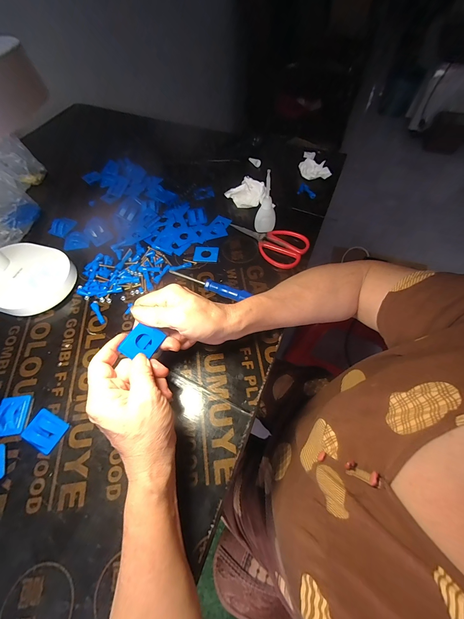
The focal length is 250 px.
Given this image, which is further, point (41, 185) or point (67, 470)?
point (41, 185)

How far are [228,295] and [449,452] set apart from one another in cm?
28.3

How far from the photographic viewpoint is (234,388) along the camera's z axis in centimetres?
31.9

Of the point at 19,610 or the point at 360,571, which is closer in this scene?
the point at 360,571

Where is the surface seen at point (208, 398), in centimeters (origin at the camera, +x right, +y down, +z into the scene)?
(-2.9, 11.1, 31.4)

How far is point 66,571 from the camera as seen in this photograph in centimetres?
23.5

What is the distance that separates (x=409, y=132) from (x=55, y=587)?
2.483m

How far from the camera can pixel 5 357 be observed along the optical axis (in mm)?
345

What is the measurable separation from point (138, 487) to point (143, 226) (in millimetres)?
401

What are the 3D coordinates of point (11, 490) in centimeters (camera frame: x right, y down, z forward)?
(-23.5, 19.3, 26.9)

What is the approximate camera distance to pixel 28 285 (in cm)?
38.1

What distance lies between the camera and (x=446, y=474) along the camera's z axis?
0.556 ft

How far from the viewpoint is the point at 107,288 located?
39.5 cm

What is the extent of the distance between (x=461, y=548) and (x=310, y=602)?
0.125 m

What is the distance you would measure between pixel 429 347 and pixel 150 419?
269 mm

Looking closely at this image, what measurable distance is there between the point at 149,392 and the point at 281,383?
0.351m

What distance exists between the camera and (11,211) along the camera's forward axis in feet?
1.480

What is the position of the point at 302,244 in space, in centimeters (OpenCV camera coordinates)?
(12.3, -11.4, 44.0)

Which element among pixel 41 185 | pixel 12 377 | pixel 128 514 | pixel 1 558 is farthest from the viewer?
pixel 41 185

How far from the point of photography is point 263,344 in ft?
1.140

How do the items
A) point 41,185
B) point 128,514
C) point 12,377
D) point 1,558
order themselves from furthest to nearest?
point 41,185 → point 12,377 → point 1,558 → point 128,514

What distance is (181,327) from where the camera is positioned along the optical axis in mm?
269
